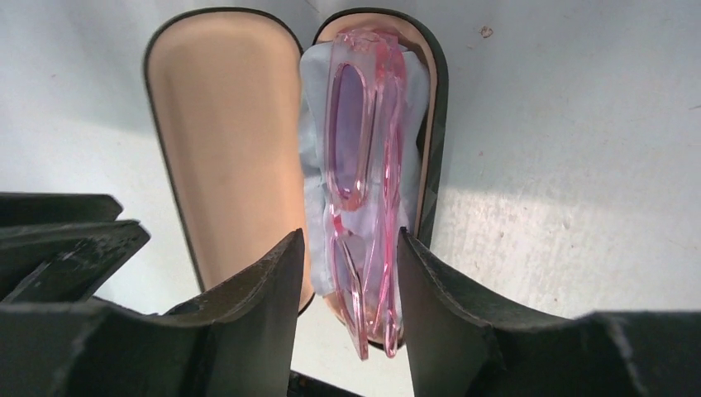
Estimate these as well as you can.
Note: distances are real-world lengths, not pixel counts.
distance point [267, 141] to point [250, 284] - 0.092 m
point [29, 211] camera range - 0.158 m
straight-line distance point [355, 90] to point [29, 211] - 0.155 m
